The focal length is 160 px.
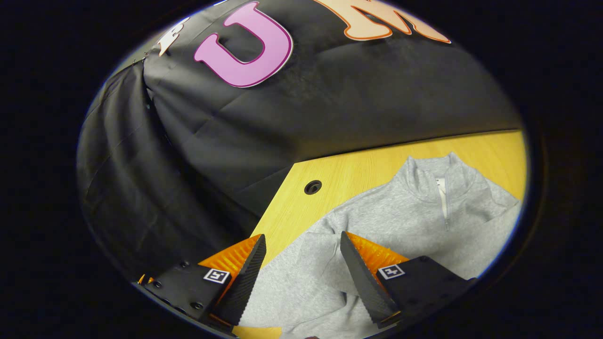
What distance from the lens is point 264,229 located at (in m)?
0.445

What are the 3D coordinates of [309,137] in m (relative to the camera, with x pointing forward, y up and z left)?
(0.444, 0.122, -0.022)

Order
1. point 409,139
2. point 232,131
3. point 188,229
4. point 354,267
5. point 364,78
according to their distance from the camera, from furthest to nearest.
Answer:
point 188,229 > point 232,131 > point 409,139 > point 364,78 > point 354,267

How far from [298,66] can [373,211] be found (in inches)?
15.69

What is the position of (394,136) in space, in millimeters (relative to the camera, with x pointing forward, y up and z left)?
(360, 117, -261)

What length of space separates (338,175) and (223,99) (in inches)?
16.81

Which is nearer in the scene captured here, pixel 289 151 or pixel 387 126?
pixel 387 126

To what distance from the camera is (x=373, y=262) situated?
0.083 m

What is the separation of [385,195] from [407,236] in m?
0.112

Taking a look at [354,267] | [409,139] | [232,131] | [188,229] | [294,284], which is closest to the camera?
[354,267]

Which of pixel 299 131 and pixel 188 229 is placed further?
pixel 188 229

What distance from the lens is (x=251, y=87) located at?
12.80 inches

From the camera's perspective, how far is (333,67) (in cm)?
25.9

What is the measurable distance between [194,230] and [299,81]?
0.815 meters

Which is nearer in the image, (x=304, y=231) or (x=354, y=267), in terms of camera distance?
(x=354, y=267)

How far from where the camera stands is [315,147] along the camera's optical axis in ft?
1.548

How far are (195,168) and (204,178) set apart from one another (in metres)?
0.076

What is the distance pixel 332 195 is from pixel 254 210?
531 mm

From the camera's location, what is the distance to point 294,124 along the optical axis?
41.2 cm

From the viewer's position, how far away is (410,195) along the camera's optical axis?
236mm

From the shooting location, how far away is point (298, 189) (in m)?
0.473

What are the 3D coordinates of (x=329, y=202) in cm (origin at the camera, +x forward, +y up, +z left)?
(35.9, -8.0, -6.6)

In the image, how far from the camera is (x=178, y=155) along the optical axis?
0.541 metres
